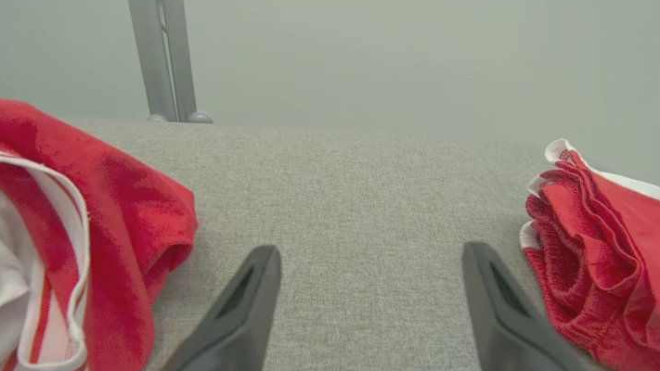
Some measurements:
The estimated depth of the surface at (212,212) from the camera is 298mm.
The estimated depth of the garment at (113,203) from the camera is 192mm.
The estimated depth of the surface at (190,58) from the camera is 731mm.
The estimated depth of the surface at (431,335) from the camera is 224mm.
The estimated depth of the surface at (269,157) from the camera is 379mm.
